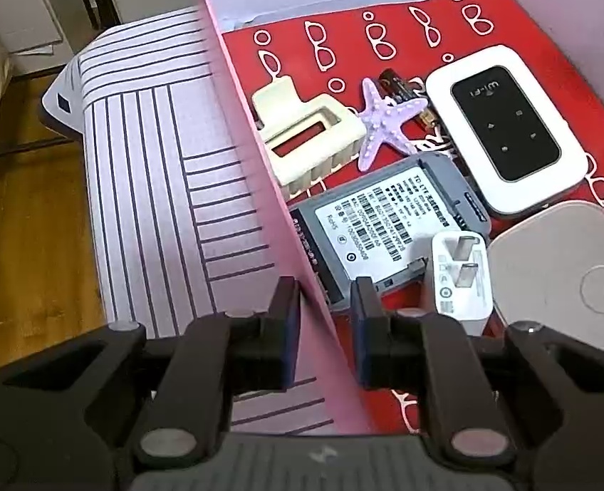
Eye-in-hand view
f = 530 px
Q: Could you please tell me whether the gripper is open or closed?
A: Open
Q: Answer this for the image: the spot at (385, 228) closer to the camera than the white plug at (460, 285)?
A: Nope.
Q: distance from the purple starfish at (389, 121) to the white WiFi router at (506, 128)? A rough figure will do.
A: 6 cm.
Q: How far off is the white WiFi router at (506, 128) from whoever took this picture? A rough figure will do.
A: 27 cm.
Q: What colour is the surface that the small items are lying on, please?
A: Red, with white printed shapes
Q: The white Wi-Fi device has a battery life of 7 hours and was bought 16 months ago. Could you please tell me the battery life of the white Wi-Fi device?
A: 7 hours
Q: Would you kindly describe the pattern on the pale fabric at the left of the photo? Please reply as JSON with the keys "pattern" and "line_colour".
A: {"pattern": "stripes", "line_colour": "dark"}
